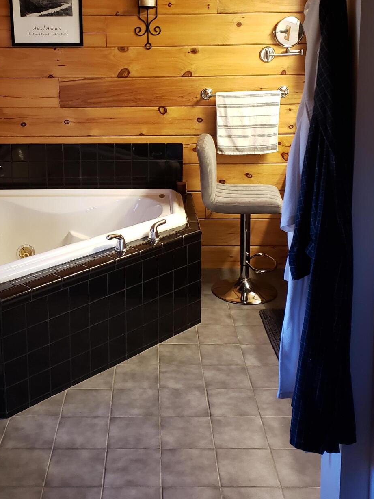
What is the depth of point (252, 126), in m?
3.732
